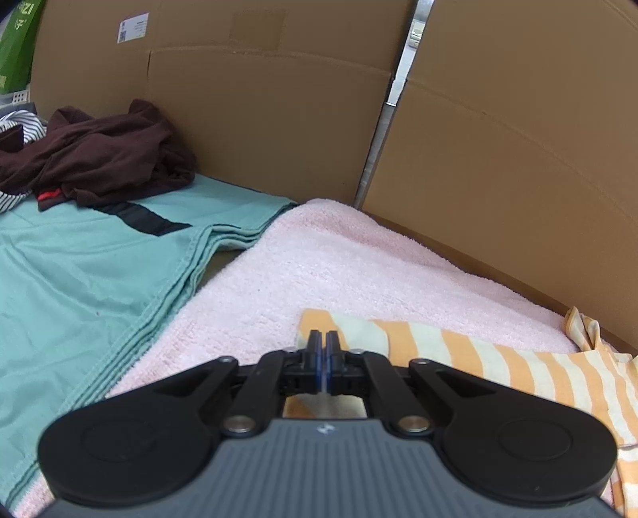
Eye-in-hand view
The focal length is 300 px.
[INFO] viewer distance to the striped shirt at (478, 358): 176 millimetres
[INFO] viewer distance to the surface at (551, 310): 281 millimetres
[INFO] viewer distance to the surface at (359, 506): 38 millimetres
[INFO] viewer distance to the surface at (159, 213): 258 millimetres
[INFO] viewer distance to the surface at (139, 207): 252 millimetres
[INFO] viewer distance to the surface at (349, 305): 212 millimetres
